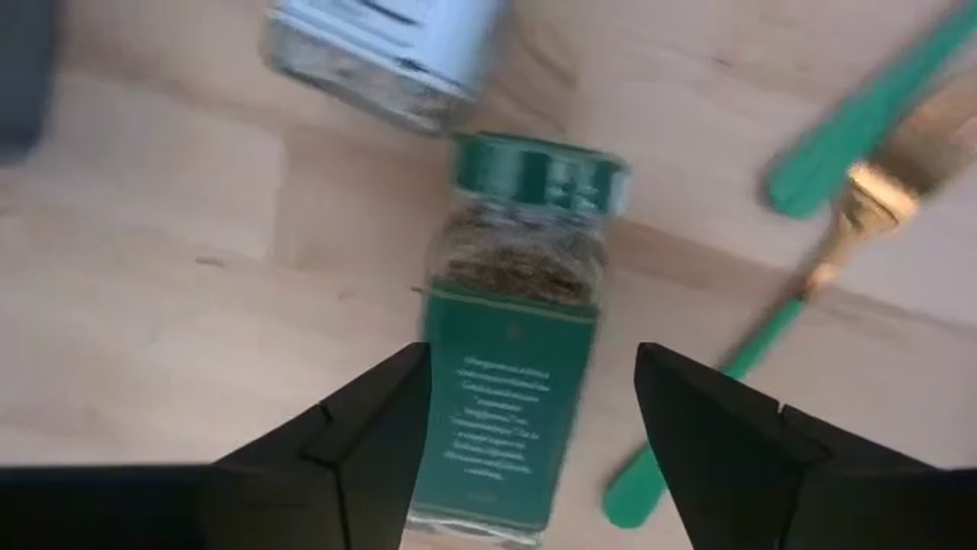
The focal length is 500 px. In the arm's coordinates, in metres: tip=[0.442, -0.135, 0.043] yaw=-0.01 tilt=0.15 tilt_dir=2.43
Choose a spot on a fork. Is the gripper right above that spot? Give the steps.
Fork: at (832, 262)
Where the gripper would land: (538, 360)
Gap right in the image ≈ 0.084 m
Gap up in the image ≈ 0.014 m
Image right, in the arm's axes = (cos(yaw), sin(yaw)) = (cos(-0.01), sin(-0.01)) = (1.000, -0.010)
Image up, in the arm's axes = (-sin(yaw), cos(yaw)) = (0.010, 1.000)
Move = gap right × image right + gap up × image up = 0.084 × (1.000, -0.010) + 0.014 × (0.010, 1.000) = (0.084, 0.013) m
Goal = tip + move = (0.442, -0.135) + (0.084, 0.013) = (0.526, -0.122) m
Distance to move = √(0.084² + 0.013²) = 0.085 m
Lined up (within 0.02 m)? 0.085 ≥ 0.02, so no
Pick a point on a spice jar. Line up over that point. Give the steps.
Spice jar: at (512, 320)
Where the gripper would land: (538, 360)
Gap right in the image ≈ -0.006 m
Gap up in the image ≈ 0.009 m
Image right, in the arm's axes = (cos(yaw), sin(yaw)) = (cos(-0.01), sin(-0.01)) = (1.000, -0.010)
Image up, in the arm's axes = (-sin(yaw), cos(yaw)) = (0.010, 1.000)
Move = gap right × image right + gap up × image up = -0.006 × (1.000, -0.010) + 0.009 × (0.010, 1.000) = (-0.006, 0.009) m
Goal = tip + move = (0.442, -0.135) + (-0.006, 0.009) = (0.436, -0.126) m
Distance to move = √((-0.006)² + 0.009²) = 0.011 m
Lined up to begin with (within 0.02 m)? 0.011 < 0.02, so yes
